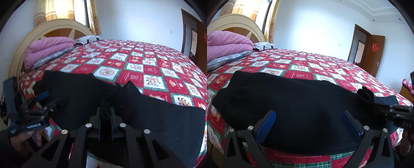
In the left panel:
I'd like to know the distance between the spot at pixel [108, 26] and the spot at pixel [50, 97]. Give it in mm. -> Roughly 2428 mm.
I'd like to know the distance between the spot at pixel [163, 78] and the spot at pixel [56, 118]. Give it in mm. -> Roughly 367 mm.
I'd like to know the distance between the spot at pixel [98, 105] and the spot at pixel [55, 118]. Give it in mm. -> Roughly 121 mm.
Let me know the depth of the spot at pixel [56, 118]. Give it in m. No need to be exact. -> Estimated at 0.17 m.
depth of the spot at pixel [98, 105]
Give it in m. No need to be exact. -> It's 0.16 m away.
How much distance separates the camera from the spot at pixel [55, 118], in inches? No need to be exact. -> Maybe 7 in.
